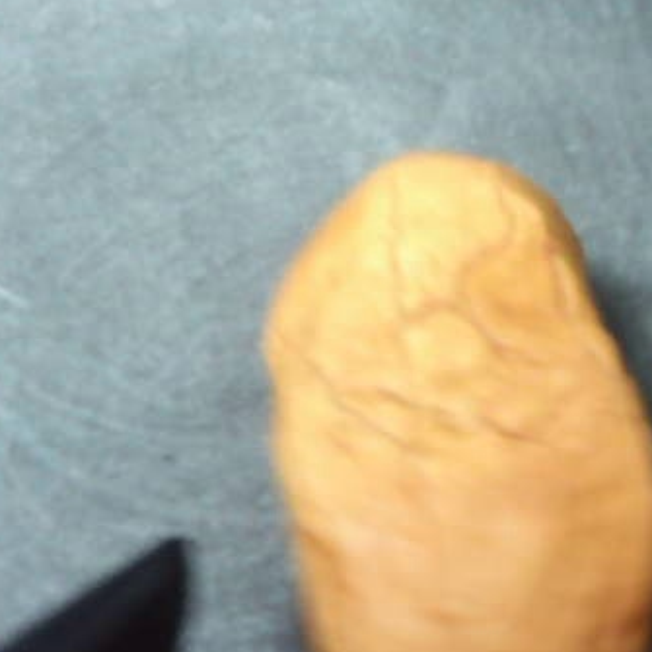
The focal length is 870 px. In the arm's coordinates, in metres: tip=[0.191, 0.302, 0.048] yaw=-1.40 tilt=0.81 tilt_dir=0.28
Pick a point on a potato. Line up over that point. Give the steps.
Potato: at (458, 473)
Spot straight below the gripper: (431, 561)
Offset right in the image: about 0.005 m
Offset up in the image: about 0.006 m
Image right, in the arm's axes = (cos(yaw), sin(yaw)) = (cos(-1.40), sin(-1.40)) = (0.170, -0.985)
Image up, in the arm's axes = (-sin(yaw), cos(yaw)) = (0.985, 0.170)
Move = offset right * image right + offset up * image up = 0.005 * (0.170, -0.985) + 0.006 * (0.985, 0.170) = (0.007, -0.004) m
Goal = tip + move = (0.191, 0.302) + (0.007, -0.004) = (0.198, 0.298) m
Length of the move = sqrt(0.007^2 + (-0.004)^2) = 0.008 m
Lined up already (within 0.02 m)? 0.008 < 0.02, so yes
